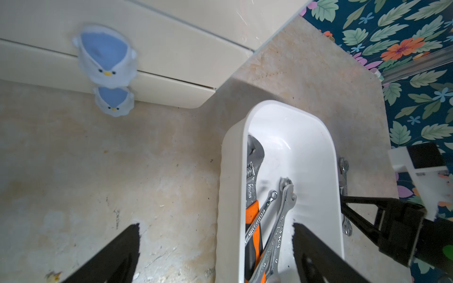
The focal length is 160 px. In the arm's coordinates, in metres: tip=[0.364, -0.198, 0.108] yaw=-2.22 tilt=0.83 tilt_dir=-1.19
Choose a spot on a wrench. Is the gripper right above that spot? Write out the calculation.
Wrench: at (288, 197)
Going straight down, the gripper lands at: (179, 208)
Offset right in the image ≈ 0.163 m
Offset up in the image ≈ 0.004 m
Image right, in the arm's axes = (cos(yaw), sin(yaw)) = (cos(-2.22), sin(-2.22)) = (-0.605, -0.797)
Image up, in the arm's axes = (-sin(yaw), cos(yaw)) = (0.797, -0.605)
Move = offset right × image right + offset up × image up = 0.163 × (-0.605, -0.797) + 0.004 × (0.797, -0.605) = (-0.095, -0.132) m
Goal = tip + move = (0.364, -0.198) + (-0.095, -0.132) = (0.269, -0.330) m
Distance to move = √((-0.095)² + (-0.132)²) = 0.163 m
Lined up (within 0.02 m)? 0.163 ≥ 0.02, so no
